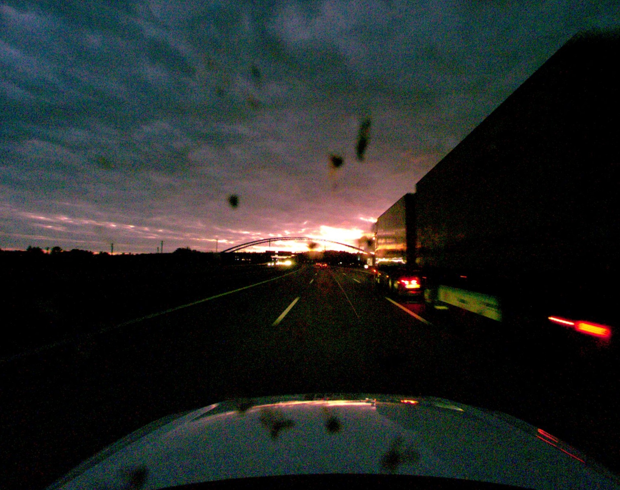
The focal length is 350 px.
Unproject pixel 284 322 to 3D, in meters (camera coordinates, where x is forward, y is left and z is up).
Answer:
(8.97, 0.65, -1.95)

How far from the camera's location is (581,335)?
3.76 metres

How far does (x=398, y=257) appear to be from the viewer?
1405 cm

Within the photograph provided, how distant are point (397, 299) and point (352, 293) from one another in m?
3.59

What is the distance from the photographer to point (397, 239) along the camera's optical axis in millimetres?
14268

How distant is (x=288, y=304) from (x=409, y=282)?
4.35 m

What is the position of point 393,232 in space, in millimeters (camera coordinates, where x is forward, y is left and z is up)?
(14940, -3579, 531)

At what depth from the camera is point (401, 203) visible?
13.4 meters

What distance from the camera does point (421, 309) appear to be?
425 inches

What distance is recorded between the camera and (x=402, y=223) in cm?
1331

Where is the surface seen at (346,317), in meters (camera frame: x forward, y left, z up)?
(9.62, -0.99, -1.95)

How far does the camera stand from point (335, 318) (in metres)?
9.53

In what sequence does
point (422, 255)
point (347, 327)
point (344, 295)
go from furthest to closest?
point (344, 295), point (422, 255), point (347, 327)

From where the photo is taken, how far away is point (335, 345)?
6341 millimetres

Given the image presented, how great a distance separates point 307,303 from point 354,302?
5.82 ft

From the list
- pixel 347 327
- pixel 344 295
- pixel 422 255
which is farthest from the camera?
pixel 344 295

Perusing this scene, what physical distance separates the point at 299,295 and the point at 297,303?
11.0 ft

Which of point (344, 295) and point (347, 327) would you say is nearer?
point (347, 327)

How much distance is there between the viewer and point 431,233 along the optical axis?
9.42 metres

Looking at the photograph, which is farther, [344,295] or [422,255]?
[344,295]

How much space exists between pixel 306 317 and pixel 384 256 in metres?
8.84

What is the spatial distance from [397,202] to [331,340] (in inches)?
344
